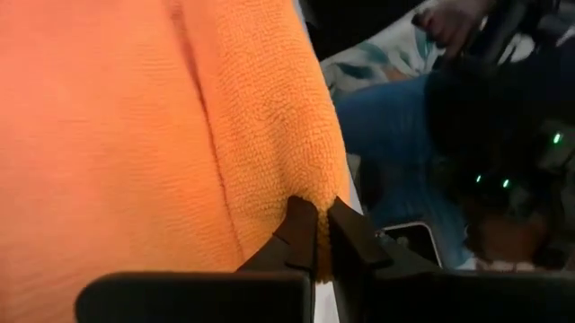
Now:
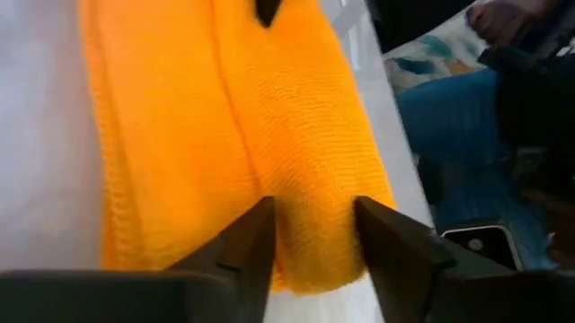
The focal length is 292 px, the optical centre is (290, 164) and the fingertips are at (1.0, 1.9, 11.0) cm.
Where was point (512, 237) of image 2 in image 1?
[432, 233]
